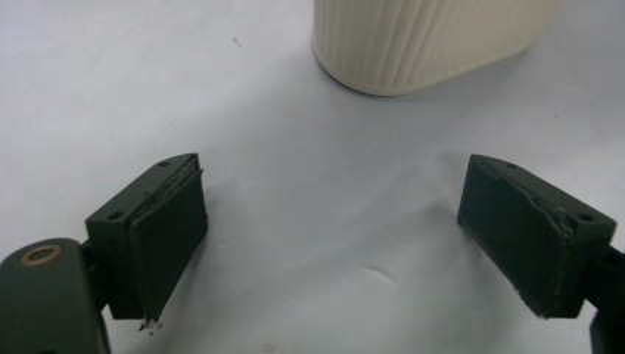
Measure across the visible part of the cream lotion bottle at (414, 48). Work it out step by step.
Physical size ≈ 8.7 cm
Endpoints: (313, 48), (525, 48)
Size in the image = 525 - 313 = 212 px
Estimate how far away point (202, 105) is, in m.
0.120
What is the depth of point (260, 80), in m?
0.125
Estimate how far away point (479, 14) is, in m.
0.099
